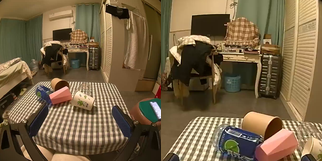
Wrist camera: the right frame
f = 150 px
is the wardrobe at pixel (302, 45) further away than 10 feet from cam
no

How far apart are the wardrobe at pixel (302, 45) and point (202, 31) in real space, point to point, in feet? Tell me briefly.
Roughly 6.0 feet.

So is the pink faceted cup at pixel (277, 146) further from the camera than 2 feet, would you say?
no

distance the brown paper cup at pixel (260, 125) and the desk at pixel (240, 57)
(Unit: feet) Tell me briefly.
Approximately 6.5 feet.

